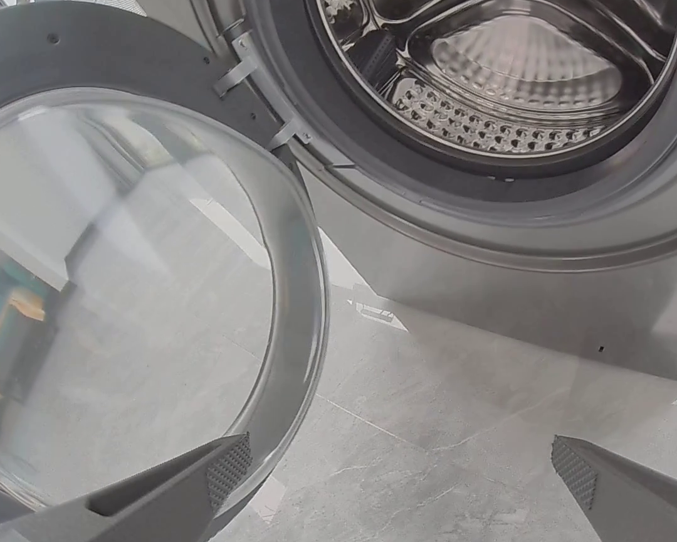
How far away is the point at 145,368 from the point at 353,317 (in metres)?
0.833

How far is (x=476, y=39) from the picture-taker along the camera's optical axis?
1.293ft

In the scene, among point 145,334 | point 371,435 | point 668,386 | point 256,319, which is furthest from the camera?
point 145,334

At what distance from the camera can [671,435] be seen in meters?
0.277

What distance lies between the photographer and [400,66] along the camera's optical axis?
0.491 m

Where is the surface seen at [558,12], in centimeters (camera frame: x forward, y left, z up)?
(28.7, -26.4, 33.5)

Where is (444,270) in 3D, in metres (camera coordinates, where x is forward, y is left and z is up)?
(0.414, -0.139, 0.001)

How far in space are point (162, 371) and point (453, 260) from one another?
1.002 metres

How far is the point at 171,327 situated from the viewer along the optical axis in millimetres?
1104

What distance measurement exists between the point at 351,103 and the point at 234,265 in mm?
880

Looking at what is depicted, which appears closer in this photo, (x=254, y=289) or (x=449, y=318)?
(x=449, y=318)

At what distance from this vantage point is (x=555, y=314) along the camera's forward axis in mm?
348

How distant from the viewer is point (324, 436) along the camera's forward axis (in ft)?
1.911

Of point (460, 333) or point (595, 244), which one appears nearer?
point (595, 244)

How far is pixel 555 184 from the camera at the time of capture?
23.4 centimetres

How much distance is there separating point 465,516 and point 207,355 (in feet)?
2.545

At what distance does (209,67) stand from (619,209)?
0.368 meters

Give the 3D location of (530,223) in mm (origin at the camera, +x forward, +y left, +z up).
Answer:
(253, -166, 42)

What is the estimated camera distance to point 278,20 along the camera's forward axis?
0.229 m

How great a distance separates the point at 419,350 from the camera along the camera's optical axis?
581mm

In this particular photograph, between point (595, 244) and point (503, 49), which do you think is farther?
point (503, 49)

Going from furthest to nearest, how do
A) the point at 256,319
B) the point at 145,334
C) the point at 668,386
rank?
the point at 145,334, the point at 256,319, the point at 668,386

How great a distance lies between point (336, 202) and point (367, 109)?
12.6 centimetres
